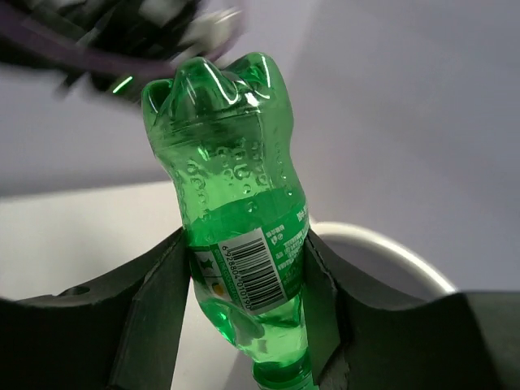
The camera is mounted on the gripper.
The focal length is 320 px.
If I'm looking through this camera, how far away is the green bottle at (x=236, y=235)?
A. 2.1 inches B. 1.0 inches C. 10.1 inches D. 4.7 inches
D

Quick one: depth of the surface at (x=51, y=176)?
A. 17.5 inches B. 40.0 inches C. 11.6 inches D. 26.5 inches
D

Which has more distance from the camera: the surface at (x=128, y=350) or the surface at (x=224, y=347)?
A. the surface at (x=224, y=347) B. the surface at (x=128, y=350)
A

Which is nearer to the camera, would you say: the surface at (x=249, y=247) or the surface at (x=458, y=51)?
A. the surface at (x=458, y=51) B. the surface at (x=249, y=247)
B

The surface at (x=249, y=247) is how far from the surface at (x=339, y=172)?
A. 13.4 inches B. 28.3 inches
B

Measure the straight-line distance from the green bottle at (x=236, y=235) to the surface at (x=458, y=51).
A. 25.6 inches B. 3.5 inches C. 6.8 inches D. 13.1 inches
A

How far from the camera would you say the surface at (x=92, y=185) is?
A. 29.2 inches B. 20.0 inches
A

What's the z-distance of the surface at (x=339, y=172) from the camera?
A. 31.6 inches B. 4.8 inches C. 8.9 inches D. 16.8 inches
A

